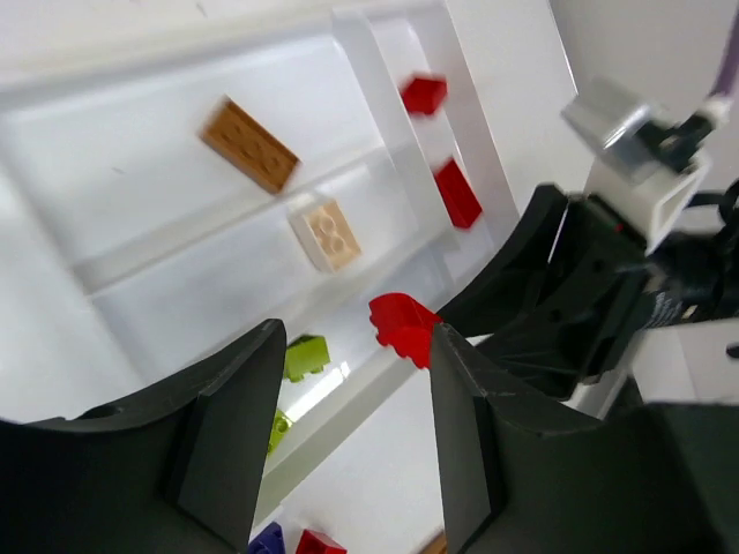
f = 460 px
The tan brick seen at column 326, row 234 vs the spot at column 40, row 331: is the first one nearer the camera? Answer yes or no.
no

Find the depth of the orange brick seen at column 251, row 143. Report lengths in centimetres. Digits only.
30.5

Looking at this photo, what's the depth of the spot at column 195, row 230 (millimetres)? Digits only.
287

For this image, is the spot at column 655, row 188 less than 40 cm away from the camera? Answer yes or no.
yes

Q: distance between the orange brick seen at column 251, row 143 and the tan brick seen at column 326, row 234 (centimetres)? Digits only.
7.9

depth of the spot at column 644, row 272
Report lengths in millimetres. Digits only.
207

